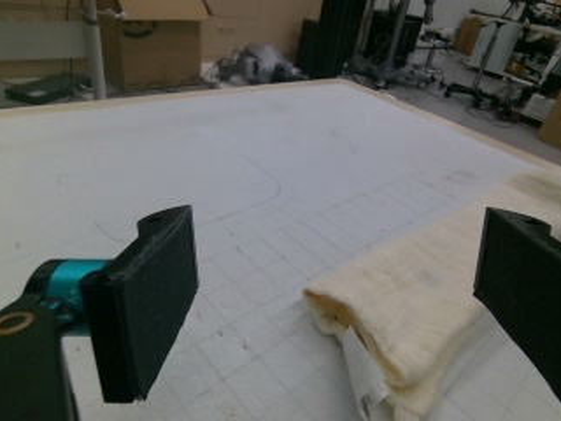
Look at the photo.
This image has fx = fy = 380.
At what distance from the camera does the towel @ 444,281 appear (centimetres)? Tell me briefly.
Seen from the camera, the towel @ 444,281 lies at a depth of 22.6 cm.
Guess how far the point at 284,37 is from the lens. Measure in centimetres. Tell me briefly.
Measured from the camera, the point at 284,37 is 313.9 cm away.
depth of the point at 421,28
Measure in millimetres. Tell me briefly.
The distance between the lens and the point at 421,28 is 3452 mm.
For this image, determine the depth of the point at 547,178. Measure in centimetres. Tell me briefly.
The estimated depth of the point at 547,178 from the camera is 35.4 cm.
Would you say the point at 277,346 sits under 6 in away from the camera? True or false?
False.
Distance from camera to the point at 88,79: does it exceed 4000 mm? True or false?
False.
